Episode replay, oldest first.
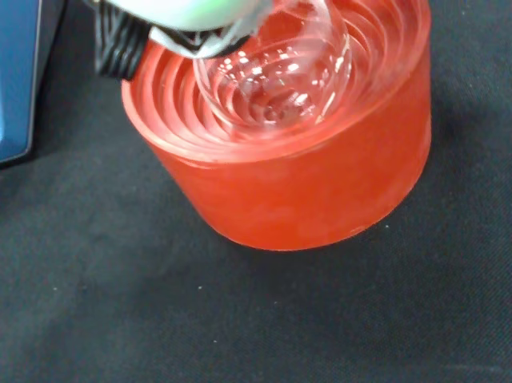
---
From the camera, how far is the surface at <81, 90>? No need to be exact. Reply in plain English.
Along the camera's viewing axis, the surface at <81, 90> is 0.25 m out.
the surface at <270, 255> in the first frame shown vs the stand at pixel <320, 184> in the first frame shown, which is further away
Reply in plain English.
Comparing the surface at <270, 255> in the first frame shown with the stand at pixel <320, 184> in the first frame shown, the object at greater depth is the surface at <270, 255> in the first frame shown.
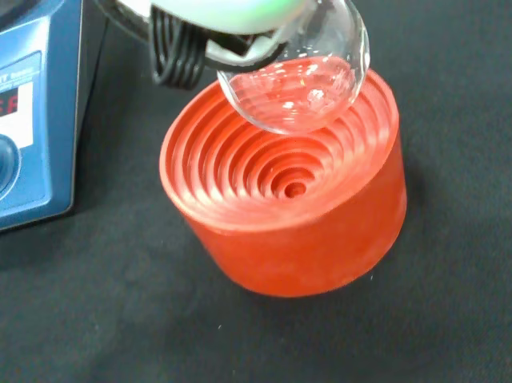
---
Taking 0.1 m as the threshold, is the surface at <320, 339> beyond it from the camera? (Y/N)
Y
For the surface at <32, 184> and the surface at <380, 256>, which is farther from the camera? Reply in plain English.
Out of the surface at <32, 184> and the surface at <380, 256>, the one further from the camera is the surface at <32, 184>.
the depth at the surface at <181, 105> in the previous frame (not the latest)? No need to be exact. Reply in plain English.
The camera depth at the surface at <181, 105> in the previous frame (not the latest) is 0.16 m.
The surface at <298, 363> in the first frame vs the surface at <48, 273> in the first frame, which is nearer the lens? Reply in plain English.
Checking the surface at <298, 363> in the first frame against the surface at <48, 273> in the first frame, the one with less depth is the surface at <298, 363> in the first frame.
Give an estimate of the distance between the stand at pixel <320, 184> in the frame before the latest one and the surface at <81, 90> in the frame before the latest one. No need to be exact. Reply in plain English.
The segment joining the stand at pixel <320, 184> in the frame before the latest one and the surface at <81, 90> in the frame before the latest one has a length of 0.16 m.
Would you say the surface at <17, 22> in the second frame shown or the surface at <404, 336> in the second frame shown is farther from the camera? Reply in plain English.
Of the surface at <17, 22> in the second frame shown and the surface at <404, 336> in the second frame shown, the more distant from the viewpoint is the surface at <17, 22> in the second frame shown.
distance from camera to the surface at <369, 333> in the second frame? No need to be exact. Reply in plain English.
Measured from the camera, the surface at <369, 333> in the second frame is 0.18 m away.
